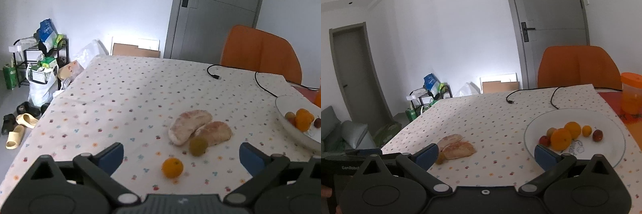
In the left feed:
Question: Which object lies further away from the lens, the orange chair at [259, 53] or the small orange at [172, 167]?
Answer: The orange chair.

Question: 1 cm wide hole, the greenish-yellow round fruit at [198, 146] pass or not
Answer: No.

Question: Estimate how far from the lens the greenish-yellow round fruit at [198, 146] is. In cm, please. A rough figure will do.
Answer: 25 cm.

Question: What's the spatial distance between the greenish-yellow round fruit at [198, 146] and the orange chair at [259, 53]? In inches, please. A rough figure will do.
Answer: 30 in.

